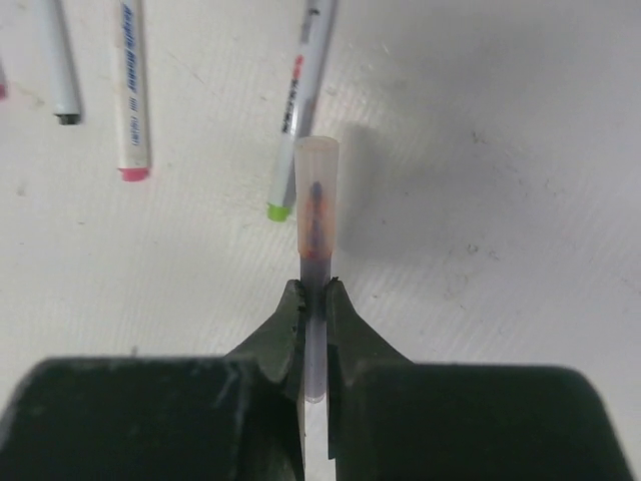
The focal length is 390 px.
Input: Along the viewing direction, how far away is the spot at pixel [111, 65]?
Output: approx. 16.2 cm
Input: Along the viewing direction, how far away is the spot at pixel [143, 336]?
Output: approx. 21.8 cm
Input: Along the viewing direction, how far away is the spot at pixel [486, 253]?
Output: approx. 16.9 cm
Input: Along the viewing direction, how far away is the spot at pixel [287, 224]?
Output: approx. 18.1 cm
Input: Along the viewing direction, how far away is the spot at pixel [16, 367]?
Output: approx. 24.5 cm
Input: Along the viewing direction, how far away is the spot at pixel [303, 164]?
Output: approx. 11.4 cm
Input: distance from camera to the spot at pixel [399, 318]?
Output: approx. 18.6 cm
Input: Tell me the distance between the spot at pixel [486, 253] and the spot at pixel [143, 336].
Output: approx. 18.5 cm
